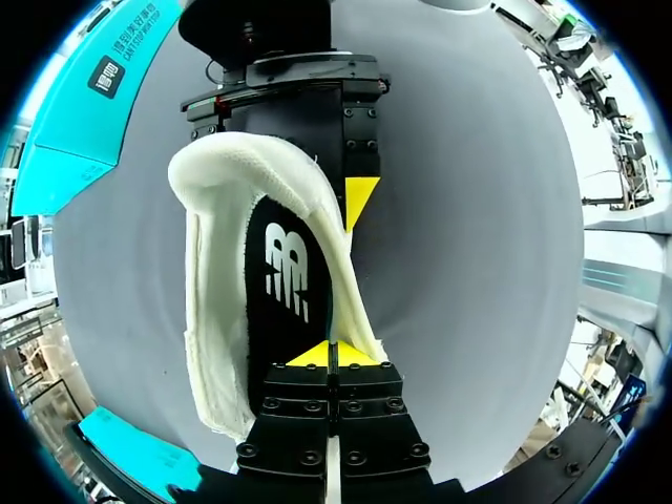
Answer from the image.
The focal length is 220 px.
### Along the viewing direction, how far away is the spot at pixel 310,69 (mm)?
About 89 mm.

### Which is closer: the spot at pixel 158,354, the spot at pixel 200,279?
The spot at pixel 200,279.

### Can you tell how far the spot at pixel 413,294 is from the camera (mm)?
About 174 mm.

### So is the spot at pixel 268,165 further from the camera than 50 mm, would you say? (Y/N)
Y.

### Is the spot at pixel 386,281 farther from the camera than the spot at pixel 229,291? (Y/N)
Y.

